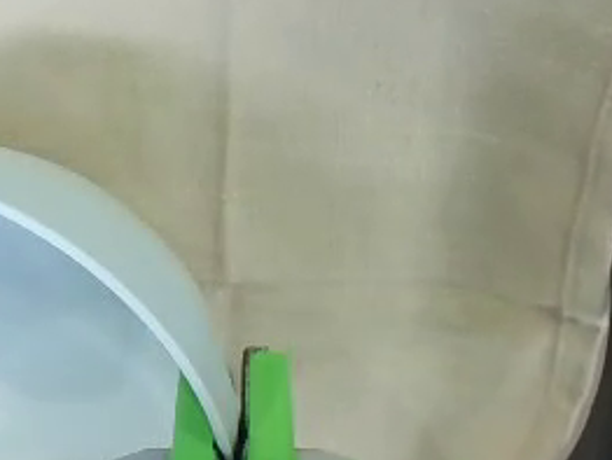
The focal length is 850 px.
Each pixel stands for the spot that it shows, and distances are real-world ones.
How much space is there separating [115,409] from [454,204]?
8.5 cm

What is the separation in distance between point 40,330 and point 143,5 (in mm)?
71

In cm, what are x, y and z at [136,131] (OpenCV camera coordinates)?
(-3.6, -2.1, 17.8)

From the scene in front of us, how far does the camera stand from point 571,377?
0.187m

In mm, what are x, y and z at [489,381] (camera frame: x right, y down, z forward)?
(45, 37, 201)

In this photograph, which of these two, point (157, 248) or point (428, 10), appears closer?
point (157, 248)

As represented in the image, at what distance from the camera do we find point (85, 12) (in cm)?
16.6

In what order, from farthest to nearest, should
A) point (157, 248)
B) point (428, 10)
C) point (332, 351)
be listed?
point (332, 351) > point (428, 10) > point (157, 248)

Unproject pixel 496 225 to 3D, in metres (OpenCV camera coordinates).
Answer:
(0.042, -0.001, 0.182)

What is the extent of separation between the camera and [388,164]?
0.179 meters

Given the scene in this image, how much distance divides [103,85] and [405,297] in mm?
82

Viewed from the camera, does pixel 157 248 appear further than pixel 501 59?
No

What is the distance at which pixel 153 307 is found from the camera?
4.84 inches

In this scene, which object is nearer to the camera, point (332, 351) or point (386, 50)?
point (386, 50)

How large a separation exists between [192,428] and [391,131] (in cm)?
7.9

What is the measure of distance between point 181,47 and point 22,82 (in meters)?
0.037

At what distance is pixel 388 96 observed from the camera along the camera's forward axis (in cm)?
17.1

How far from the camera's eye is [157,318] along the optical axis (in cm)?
12.1

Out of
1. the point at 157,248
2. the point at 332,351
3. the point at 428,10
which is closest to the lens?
the point at 157,248

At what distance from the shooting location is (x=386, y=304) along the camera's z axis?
0.640 ft

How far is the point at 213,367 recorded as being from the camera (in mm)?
132

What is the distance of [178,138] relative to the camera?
0.586ft

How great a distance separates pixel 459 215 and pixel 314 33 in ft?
0.167
